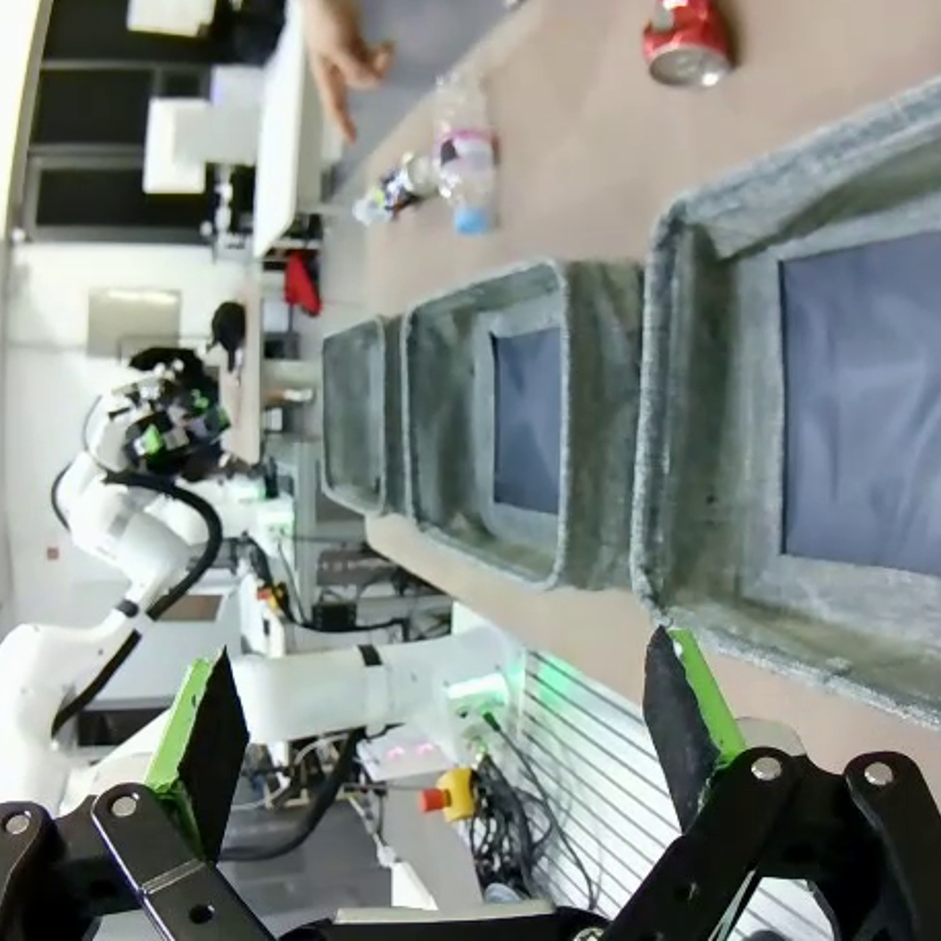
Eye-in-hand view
What's the minimum gripper opening that fits around the bottle at (466, 136)? Reply in plain English. It's about 5.8 cm across.
From the camera, how far is the bottle at (466, 136)? Reply in plain English. Its depth is about 68.1 cm.
